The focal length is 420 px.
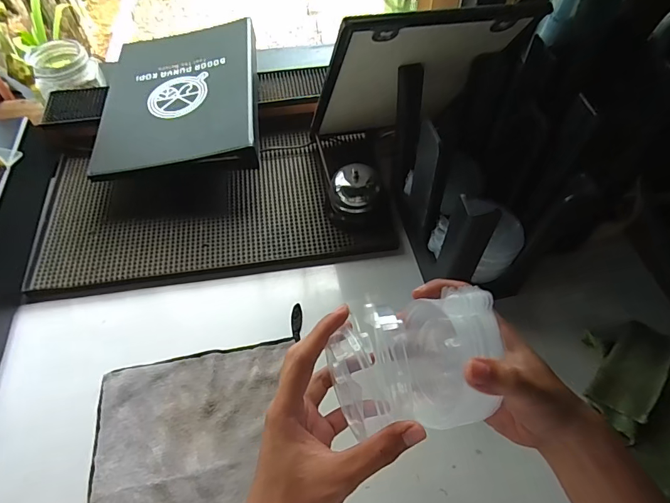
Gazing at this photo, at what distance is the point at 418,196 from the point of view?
51.9cm

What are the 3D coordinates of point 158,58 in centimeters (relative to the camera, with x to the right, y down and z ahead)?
(-29.8, -32.5, 71.6)

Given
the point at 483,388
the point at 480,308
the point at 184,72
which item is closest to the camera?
the point at 483,388

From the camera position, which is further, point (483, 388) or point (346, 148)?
point (346, 148)

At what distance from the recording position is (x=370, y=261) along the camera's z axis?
1.888ft

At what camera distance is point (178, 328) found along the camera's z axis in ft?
1.757

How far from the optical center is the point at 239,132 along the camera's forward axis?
587 mm

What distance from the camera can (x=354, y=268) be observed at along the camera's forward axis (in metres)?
0.567

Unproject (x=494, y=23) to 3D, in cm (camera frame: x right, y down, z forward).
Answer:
(16.6, -23.7, 44.1)

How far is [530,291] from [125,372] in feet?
1.629

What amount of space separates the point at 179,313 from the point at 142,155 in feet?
0.752

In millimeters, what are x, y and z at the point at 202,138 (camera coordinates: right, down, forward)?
(-187, -160, 597)

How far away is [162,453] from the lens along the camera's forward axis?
43.7cm

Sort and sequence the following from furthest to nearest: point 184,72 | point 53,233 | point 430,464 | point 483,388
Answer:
point 184,72, point 53,233, point 430,464, point 483,388

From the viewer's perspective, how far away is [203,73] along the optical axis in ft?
2.226

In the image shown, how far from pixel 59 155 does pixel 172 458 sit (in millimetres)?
516

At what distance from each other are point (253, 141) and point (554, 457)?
490 mm

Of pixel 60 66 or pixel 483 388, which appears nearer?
pixel 483 388

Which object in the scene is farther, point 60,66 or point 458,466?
point 60,66

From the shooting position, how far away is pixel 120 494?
16.49 inches

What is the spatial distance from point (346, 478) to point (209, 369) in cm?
27.6

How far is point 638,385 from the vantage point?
1.476ft

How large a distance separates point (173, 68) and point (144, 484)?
2.001ft
